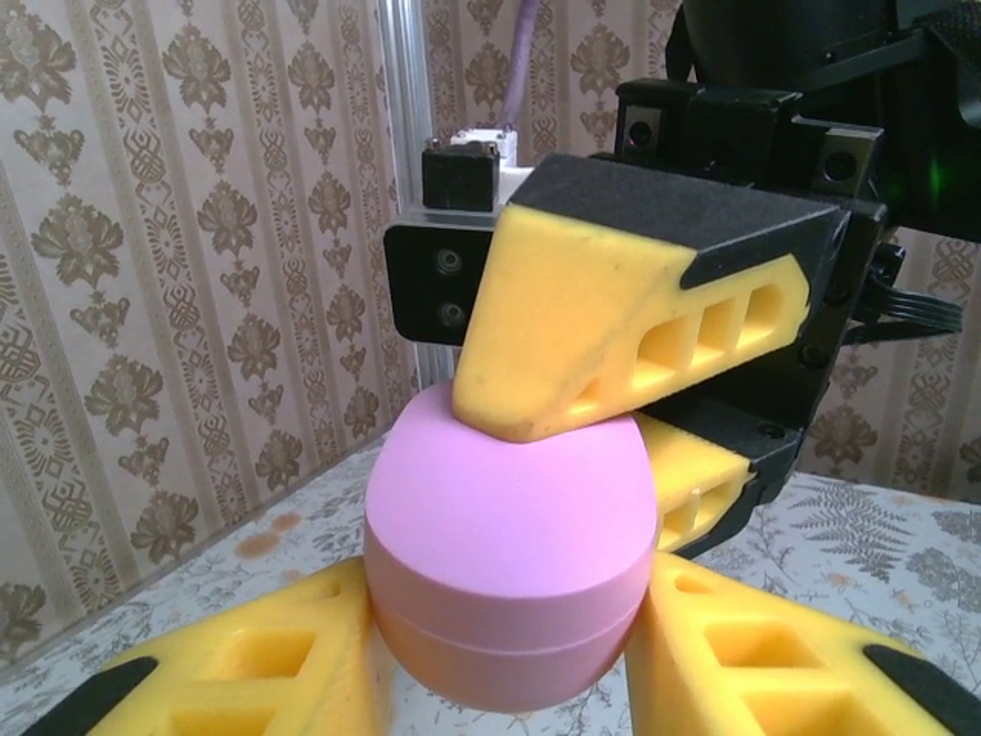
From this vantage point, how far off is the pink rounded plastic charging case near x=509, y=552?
roughly 7.0 cm
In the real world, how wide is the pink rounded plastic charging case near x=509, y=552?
roughly 3.6 cm
